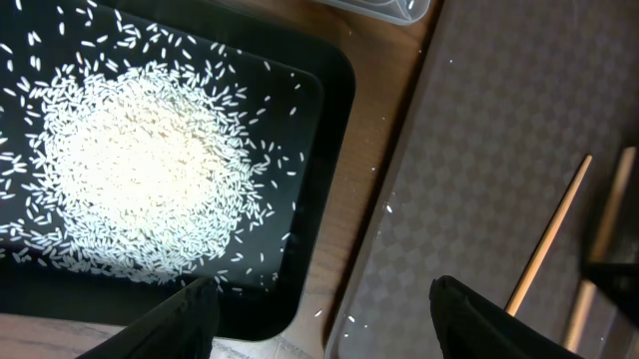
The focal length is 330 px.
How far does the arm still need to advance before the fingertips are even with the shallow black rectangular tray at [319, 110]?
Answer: 6.2 in
